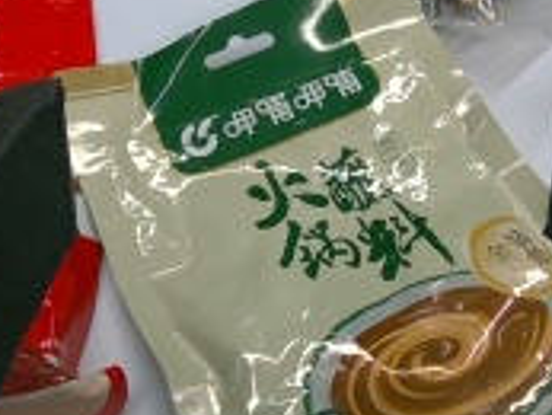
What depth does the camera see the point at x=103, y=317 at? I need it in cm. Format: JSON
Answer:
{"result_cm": 18.8}
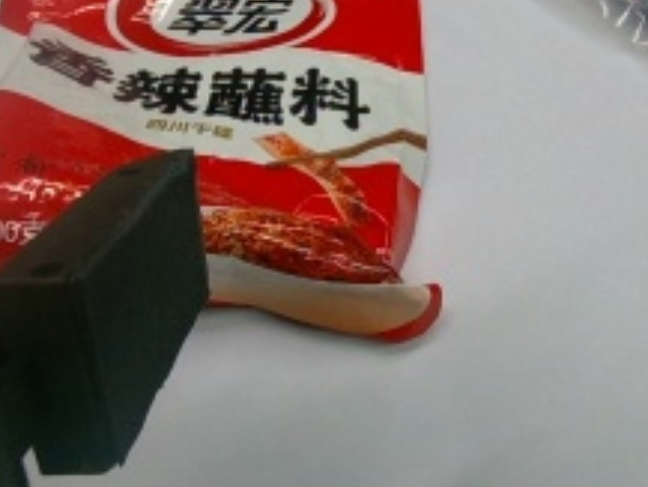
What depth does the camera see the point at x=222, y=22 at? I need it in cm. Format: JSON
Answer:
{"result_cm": 25.2}
